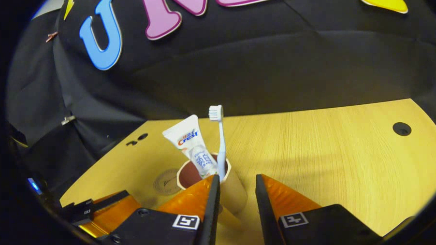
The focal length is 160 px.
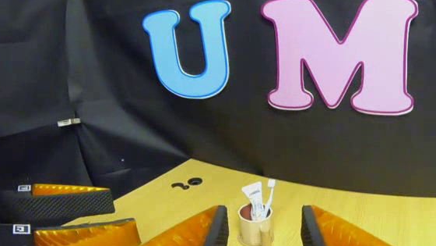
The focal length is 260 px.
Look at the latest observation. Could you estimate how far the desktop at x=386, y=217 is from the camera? About 51.2 centimeters.
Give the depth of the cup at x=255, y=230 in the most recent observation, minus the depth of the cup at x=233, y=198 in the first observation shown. 33.1 centimeters.
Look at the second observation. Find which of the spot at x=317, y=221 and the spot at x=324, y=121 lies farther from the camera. The spot at x=324, y=121.
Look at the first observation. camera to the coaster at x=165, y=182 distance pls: About 31.2 centimeters.
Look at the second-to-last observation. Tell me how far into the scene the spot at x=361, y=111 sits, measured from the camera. About 24.7 centimeters.
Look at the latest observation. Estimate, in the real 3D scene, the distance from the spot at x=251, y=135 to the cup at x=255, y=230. About 33.3 centimeters.
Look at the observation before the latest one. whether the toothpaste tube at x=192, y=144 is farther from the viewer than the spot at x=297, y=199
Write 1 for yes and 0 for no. 1
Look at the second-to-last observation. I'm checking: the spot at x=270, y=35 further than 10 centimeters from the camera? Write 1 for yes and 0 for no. 1
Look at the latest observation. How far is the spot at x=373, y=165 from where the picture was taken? About 56.4 centimeters.
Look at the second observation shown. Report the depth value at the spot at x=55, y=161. About 94.0 centimeters.
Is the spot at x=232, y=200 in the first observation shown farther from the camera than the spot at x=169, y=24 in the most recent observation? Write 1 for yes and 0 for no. 0
